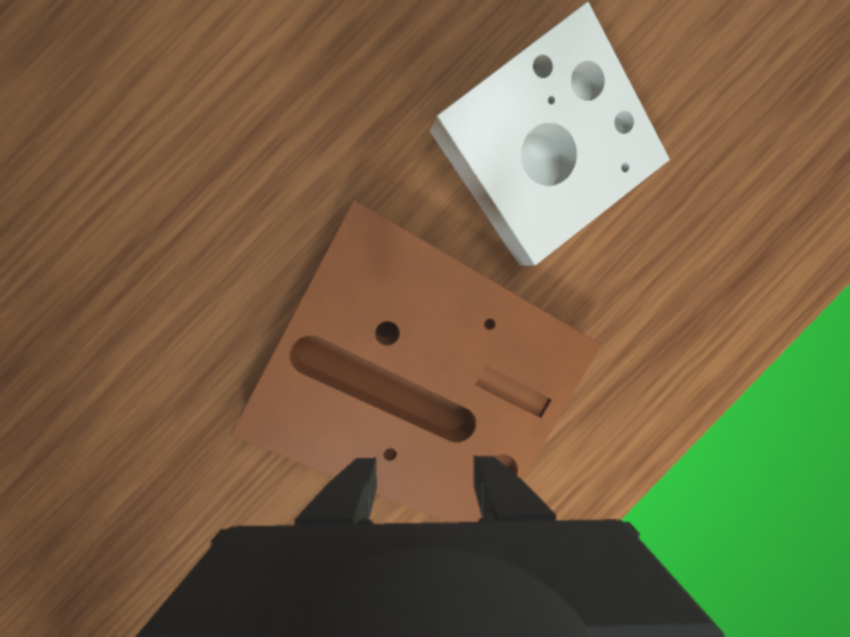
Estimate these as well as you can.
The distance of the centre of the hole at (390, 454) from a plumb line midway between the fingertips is 3.9 centimetres.
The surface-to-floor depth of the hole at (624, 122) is 0.9 centimetres.
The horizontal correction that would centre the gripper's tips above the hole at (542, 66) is 22.2 centimetres.
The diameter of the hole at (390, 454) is 0.9 centimetres.
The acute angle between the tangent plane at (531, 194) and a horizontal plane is 0 deg.
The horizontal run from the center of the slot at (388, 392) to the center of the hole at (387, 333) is 3.8 centimetres.
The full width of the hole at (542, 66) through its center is 1.3 centimetres.
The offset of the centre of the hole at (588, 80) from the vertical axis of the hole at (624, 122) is 3.5 centimetres.
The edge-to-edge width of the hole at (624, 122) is 1.4 centimetres.
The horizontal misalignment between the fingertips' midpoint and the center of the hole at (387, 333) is 4.5 centimetres.
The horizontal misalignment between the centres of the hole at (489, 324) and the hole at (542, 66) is 16.0 centimetres.
